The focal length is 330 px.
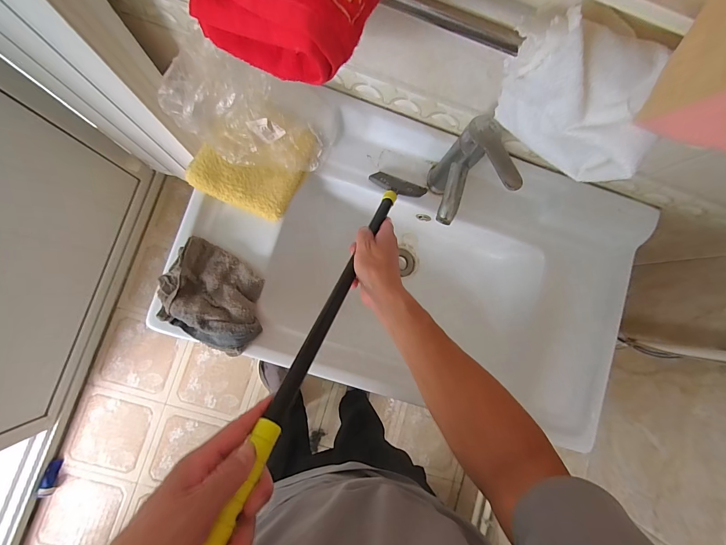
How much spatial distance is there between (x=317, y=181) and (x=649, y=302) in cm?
87.3

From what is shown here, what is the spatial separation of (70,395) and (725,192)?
185.5 centimetres

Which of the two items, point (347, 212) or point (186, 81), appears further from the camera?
point (347, 212)

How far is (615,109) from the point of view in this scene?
0.926 feet

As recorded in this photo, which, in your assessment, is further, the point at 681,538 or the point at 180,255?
the point at 681,538

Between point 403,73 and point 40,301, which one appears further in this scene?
point 40,301

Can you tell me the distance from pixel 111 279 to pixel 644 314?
5.594 ft

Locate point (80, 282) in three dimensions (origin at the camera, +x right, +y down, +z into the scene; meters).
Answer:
(-0.989, 0.034, 1.161)

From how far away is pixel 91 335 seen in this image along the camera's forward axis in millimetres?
1236

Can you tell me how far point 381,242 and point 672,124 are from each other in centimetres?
29.0

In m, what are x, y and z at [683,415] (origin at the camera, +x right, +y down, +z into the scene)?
(0.661, 0.295, 0.683)

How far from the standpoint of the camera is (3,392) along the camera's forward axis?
3.439ft

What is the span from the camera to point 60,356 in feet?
3.810

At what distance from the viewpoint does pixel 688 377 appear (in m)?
0.691

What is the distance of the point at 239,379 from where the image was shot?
132.6cm

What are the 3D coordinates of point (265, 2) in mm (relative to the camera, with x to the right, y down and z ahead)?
(-74, -206, 253)

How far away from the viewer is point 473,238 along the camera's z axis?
0.685 meters

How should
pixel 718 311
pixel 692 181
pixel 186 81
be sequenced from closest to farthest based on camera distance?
pixel 186 81
pixel 692 181
pixel 718 311

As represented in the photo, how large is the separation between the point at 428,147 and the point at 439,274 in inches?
10.43

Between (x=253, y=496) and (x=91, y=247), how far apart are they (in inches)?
49.03

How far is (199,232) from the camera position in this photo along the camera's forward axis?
54.6 centimetres

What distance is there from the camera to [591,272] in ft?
2.075

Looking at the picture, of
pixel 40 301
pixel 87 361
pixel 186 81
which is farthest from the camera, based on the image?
pixel 87 361
